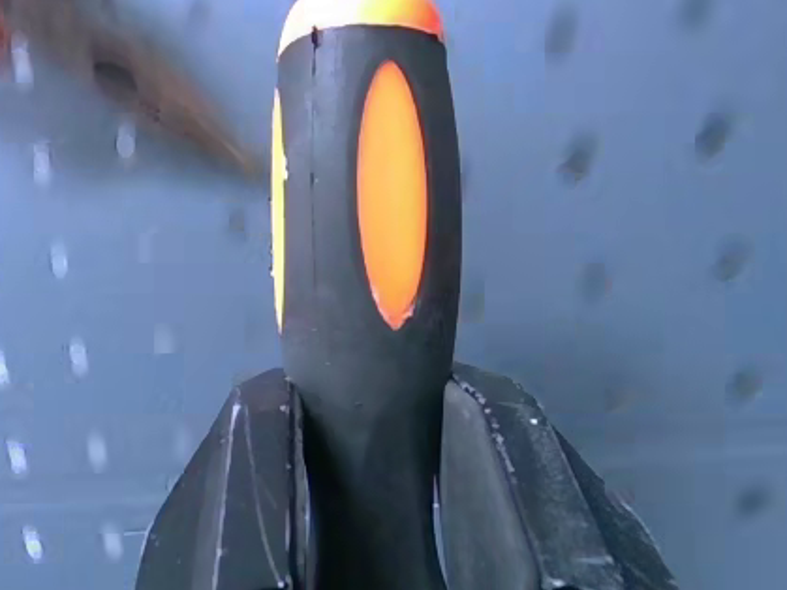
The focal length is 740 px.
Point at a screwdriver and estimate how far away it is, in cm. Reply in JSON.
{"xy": [365, 139], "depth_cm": 8.4}
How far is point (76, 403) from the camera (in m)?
0.180
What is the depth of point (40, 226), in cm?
17.2
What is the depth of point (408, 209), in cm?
8.5
